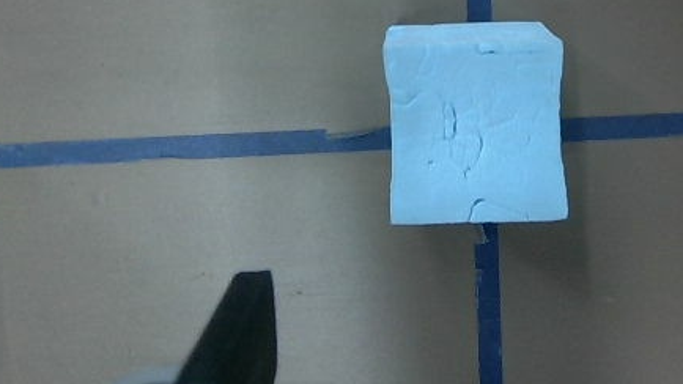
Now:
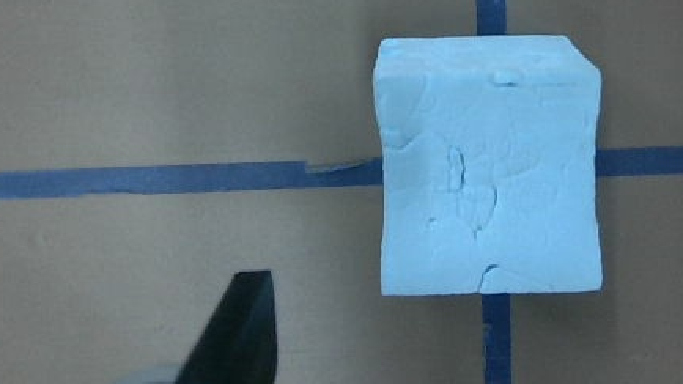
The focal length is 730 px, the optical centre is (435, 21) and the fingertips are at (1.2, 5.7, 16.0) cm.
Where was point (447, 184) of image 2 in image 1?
[442, 133]
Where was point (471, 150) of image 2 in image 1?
[461, 105]
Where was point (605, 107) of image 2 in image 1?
[572, 78]
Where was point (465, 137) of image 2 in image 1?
[456, 94]
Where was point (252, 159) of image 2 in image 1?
[281, 128]
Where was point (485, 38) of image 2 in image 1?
[474, 24]
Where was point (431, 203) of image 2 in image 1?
[430, 149]
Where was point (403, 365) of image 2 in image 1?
[408, 306]
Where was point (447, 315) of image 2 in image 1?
[445, 263]
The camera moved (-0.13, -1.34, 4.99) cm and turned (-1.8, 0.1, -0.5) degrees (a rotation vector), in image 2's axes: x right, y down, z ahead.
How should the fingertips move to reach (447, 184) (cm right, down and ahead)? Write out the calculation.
In image 1: (442, 133)
Lens distortion: small
Corrected for the turn = (442, 133) rotated by (1.8, -0.1, 0.5) degrees = (440, 110)
Disparity in y = 110 - 184 = -74 px
Pixels from centre = 110 - 21 = 89 px
Depth = (focal length · move down - pixels from centre · move ahead) / disparity = (730 · (-1.34) - 89 · 4.99) / (-74) = (-978.2 - 444.11) / (-74) = -1422.31 / (-74) = 19.2 cm
Right of the camera = (x - centre x) · depth / focal length = (447 - 435) · 19.2 / 730 = 0.3 cm
Down from the camera = (y - centre y) · depth / focal length = (184 - 21) · 19.2 / 730 = 4.3 cm
From the fingertips = (right, down, depth) - fingertips = (0.3, 4.3, 19.2) - (1.2, 5.7, 16.0) = (-0.9, -1.4, 3.2) cm
Between the fingers? no
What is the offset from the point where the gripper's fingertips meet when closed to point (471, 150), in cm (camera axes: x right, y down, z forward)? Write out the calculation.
In image 1: (461, 105)
Lens distortion: small
Corrected for the turn = (461, 105) rotated by (1.8, -0.1, 0.5) degrees = (459, 82)
Disparity in y = 82 - 150 = -68 px
Pixels from centre = 82 - 21 = 61 px
Depth = (focal length · move down - pixels from centre · move ahead) / disparity = (730 · (-1.34) - 61 · 4.99) / (-68) = (-978.2 - 304.39) / (-68) = -1282.59 / (-68) = 18.9 cm
Right of the camera = (x - centre x) · depth / focal length = (471 - 435) · 18.9 / 730 = 0.9 cm
Down from the camera = (y - centre y) · depth / focal length = (150 - 21) · 18.9 / 730 = 3.3 cm
From the fingertips = (right, down, depth) - fingertips = (0.9, 3.3, 18.9) - (1.2, 5.7, 16.0) = (-0.3, -2.4, 2.9) cm
Between the fingers? no
